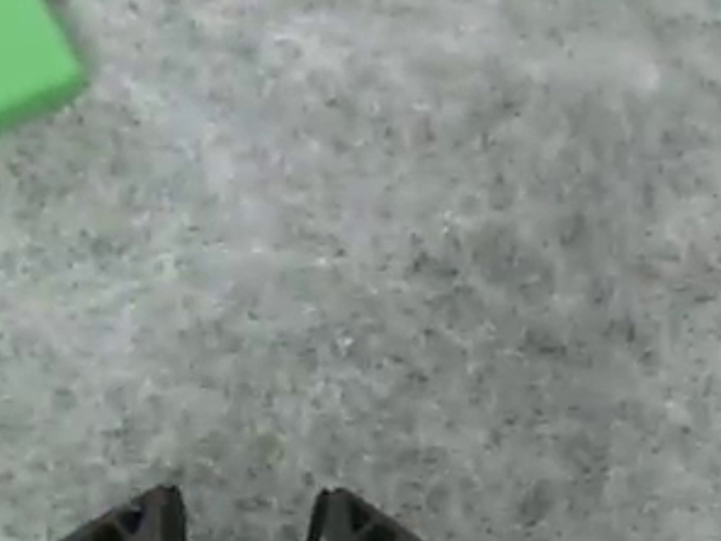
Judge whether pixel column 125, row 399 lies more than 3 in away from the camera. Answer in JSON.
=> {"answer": true}
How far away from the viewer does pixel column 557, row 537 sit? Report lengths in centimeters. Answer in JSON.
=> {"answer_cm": 15.8}
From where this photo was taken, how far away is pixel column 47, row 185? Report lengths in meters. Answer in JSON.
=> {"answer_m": 0.145}
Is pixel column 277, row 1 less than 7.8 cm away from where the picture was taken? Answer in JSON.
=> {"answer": false}
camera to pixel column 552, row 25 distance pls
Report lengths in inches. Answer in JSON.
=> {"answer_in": 6.8}
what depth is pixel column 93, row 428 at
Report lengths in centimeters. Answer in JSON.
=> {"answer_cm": 14.1}
